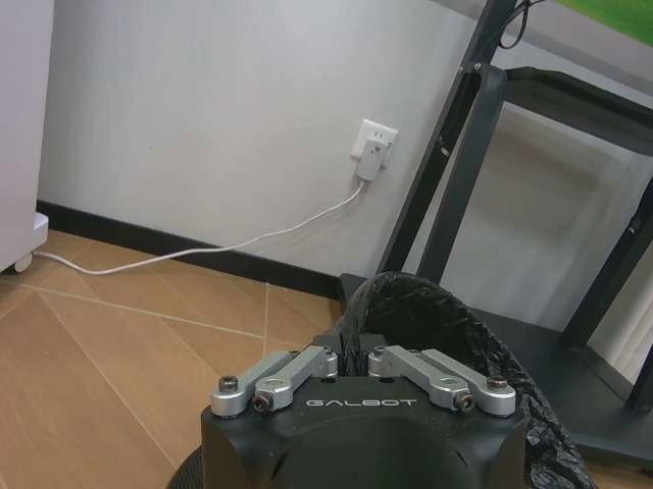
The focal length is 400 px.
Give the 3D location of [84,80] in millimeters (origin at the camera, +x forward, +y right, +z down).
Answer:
(780, -480, -335)

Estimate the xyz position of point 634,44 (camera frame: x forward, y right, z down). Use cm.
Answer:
(87.0, 66.3, -45.2)

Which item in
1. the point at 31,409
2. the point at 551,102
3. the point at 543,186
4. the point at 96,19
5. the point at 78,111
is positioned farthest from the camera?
the point at 543,186

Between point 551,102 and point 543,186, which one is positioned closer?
point 551,102

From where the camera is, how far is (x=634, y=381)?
1.015 m

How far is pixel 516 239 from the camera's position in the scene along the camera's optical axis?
3.362 ft

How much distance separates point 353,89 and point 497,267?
1.917 ft

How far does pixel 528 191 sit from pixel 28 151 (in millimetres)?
1005

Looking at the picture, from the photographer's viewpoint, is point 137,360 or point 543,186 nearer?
point 137,360

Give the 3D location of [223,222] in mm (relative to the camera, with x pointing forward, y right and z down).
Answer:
(921, -240, -66)

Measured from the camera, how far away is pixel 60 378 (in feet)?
1.746

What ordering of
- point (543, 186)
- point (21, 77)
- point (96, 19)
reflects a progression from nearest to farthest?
point (21, 77) → point (96, 19) → point (543, 186)

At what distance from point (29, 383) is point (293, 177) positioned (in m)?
0.595

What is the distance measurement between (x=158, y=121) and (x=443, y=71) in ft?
1.983

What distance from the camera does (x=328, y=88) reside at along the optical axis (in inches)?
32.88

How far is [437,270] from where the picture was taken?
683mm

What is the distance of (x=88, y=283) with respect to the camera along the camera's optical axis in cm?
74.2

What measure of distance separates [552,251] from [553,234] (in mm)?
47

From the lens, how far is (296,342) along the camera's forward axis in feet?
2.608

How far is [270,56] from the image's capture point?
31.52 inches

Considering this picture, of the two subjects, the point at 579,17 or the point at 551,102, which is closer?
the point at 551,102

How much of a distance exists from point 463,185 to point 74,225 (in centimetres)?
81.2

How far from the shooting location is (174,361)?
63.5cm
